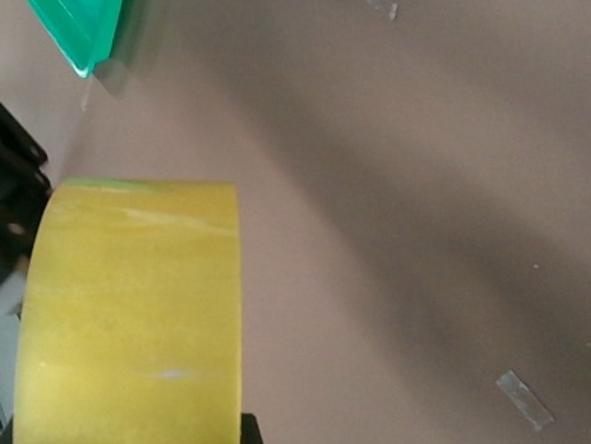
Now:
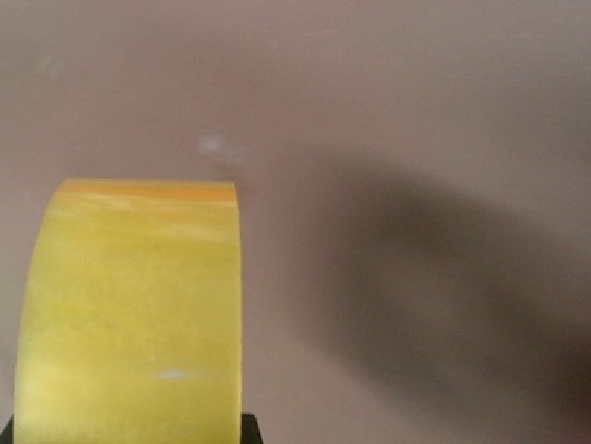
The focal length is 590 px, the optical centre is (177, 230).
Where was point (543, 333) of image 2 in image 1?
out of view
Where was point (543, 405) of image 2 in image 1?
out of view
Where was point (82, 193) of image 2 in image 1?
moved
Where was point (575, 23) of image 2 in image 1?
out of view
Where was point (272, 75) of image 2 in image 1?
out of view
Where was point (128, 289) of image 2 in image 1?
moved
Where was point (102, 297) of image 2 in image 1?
moved
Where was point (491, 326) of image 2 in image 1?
out of view
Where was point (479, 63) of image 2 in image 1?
out of view
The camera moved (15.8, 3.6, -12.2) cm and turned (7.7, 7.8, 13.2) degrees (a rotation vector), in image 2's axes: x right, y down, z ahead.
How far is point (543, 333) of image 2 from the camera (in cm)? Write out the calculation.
Same point in image 1: out of view, so can't triangulate
Depth ≈ 25.9 cm
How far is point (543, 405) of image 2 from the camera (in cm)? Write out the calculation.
Same point in image 1: out of view, so can't triangulate
Depth ≈ 26.5 cm
